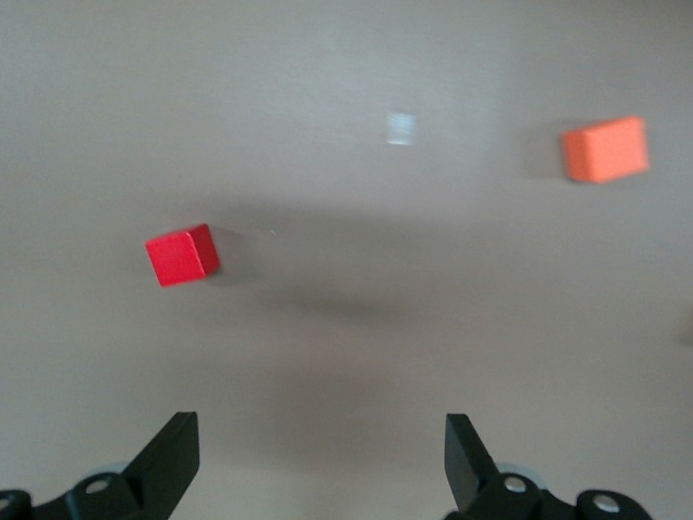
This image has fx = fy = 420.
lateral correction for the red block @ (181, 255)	left
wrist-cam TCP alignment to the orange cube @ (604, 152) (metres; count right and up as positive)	(+0.245, +0.146)
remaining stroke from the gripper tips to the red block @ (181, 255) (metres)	0.255
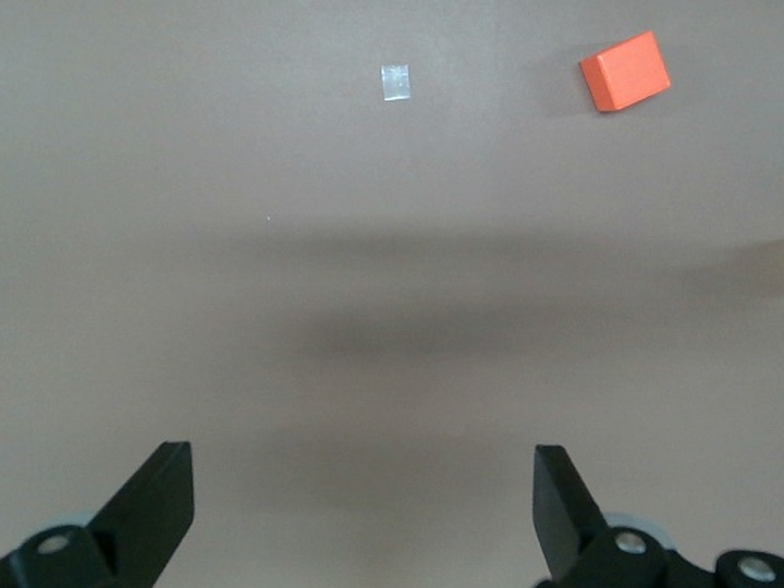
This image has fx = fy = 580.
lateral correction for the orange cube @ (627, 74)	right
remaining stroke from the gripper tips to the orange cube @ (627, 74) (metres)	0.325
